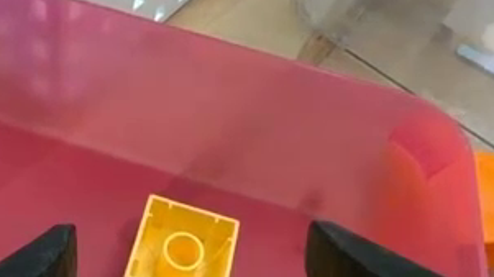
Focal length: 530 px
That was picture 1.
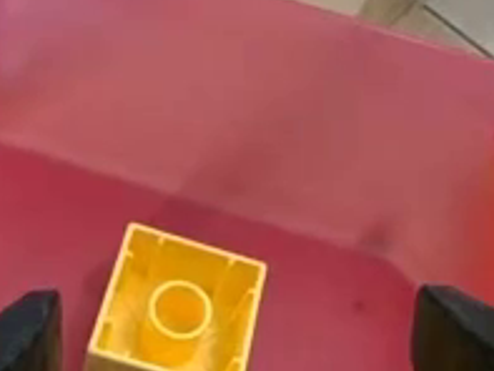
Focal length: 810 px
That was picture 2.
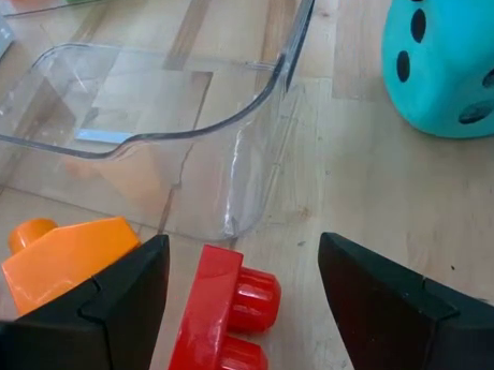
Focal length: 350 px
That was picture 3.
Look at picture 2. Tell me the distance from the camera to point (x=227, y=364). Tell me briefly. 169 millimeters.
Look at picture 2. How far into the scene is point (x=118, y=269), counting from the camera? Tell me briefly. 170 millimeters, roughly.
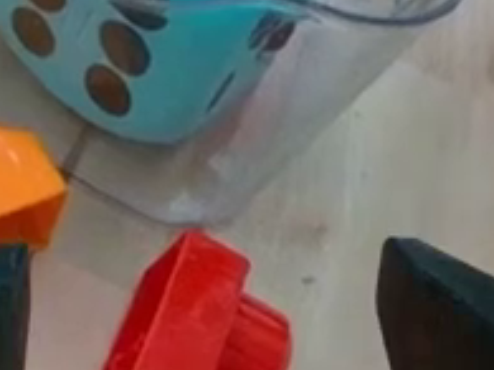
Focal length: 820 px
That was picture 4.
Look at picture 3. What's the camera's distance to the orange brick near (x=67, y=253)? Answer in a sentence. The depth is 162 millimeters.
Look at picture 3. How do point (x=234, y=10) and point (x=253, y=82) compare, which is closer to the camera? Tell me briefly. Point (x=253, y=82).
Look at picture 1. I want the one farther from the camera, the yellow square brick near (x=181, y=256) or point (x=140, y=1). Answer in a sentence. Point (x=140, y=1) is further.
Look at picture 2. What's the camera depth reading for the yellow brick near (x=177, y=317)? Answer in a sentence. I'd estimate 173 millimeters.
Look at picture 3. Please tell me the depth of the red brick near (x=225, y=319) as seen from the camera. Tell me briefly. Close to 142 millimeters.
